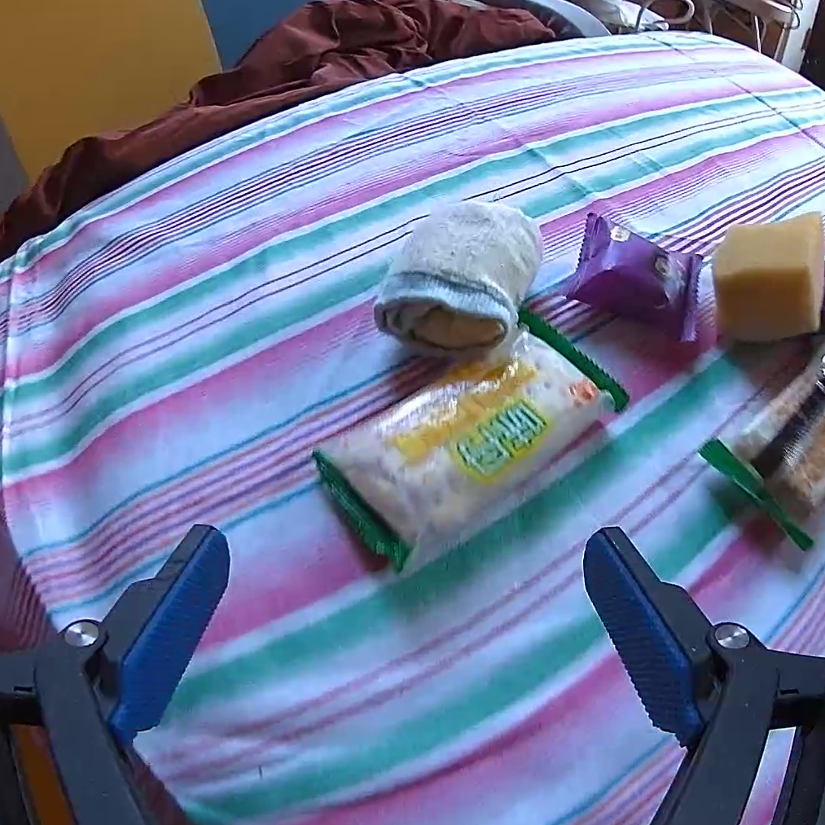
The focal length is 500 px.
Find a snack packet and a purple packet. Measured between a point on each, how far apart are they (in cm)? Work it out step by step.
Snack packet: pixel (419, 476), depth: about 16.3 cm
Purple packet: pixel (632, 278), depth: about 20.1 cm
Offset in the image plane: about 12.4 cm
Depth offset = 20.1 - 16.3 = 3.8 cm
Distance = sqrt(offset in the image plane^2 + depth offset^2) = sqrt(12.4^2 + 3.8^2) = 13.0 cm
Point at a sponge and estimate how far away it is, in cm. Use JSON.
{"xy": [767, 270], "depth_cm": 17.4}
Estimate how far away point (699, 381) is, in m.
0.199
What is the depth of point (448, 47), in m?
0.531
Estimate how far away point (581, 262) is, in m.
0.225
